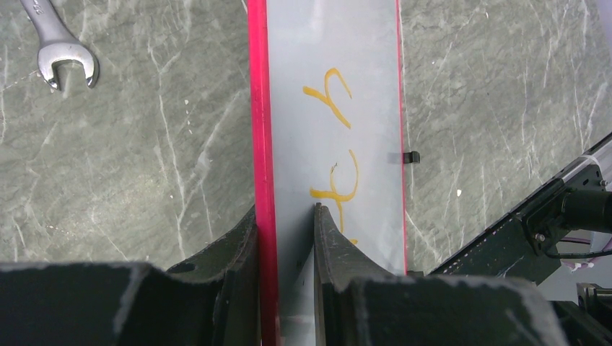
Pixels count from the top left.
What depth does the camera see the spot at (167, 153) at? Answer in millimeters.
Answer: 303mm
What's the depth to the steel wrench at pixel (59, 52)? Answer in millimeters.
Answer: 268mm
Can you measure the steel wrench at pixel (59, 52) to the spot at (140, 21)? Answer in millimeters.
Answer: 74mm
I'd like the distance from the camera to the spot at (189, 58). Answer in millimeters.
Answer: 310mm
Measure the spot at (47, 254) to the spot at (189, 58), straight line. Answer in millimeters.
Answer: 221mm
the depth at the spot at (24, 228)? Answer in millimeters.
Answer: 265mm
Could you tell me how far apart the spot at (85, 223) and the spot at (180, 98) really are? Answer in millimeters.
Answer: 145mm
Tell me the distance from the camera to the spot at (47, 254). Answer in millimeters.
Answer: 270mm
